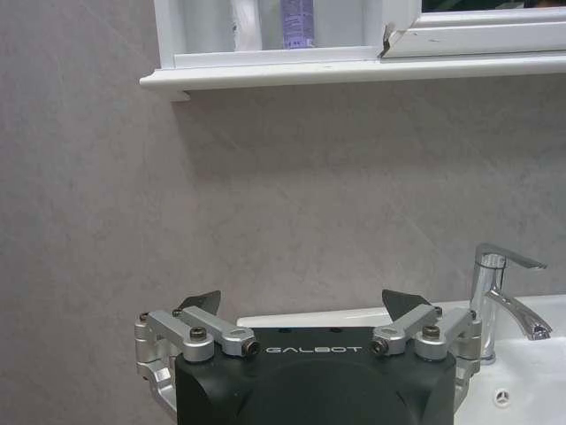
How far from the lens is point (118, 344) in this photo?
1.758 ft

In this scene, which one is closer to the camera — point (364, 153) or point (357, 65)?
point (357, 65)

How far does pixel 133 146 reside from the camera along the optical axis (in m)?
0.478

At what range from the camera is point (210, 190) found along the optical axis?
0.495 m

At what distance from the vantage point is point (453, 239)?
0.531m

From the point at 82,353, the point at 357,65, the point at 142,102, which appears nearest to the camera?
the point at 357,65

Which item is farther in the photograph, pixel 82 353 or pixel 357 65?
pixel 82 353

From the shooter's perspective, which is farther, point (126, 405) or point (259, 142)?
point (126, 405)

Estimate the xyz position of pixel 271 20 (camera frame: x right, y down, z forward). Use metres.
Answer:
(-0.005, -0.279, 0.446)

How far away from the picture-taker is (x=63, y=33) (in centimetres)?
44.7

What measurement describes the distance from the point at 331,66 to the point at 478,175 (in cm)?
32.9

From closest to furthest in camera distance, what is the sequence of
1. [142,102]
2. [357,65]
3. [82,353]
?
[357,65] → [142,102] → [82,353]

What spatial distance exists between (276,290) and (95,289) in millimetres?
306

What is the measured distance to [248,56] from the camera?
38.1 cm

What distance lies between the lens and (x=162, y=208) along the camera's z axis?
49.7cm

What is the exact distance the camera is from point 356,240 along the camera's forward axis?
52.2 cm

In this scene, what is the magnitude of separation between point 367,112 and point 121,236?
1.458ft

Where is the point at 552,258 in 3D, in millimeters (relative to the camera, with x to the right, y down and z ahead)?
(501, 84, 547)

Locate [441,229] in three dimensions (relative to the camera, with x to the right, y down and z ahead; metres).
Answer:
(0.288, 0.030, 0.527)

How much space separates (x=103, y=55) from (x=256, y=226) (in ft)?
1.134

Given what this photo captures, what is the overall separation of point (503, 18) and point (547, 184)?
0.307 m

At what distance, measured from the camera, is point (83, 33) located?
448 millimetres
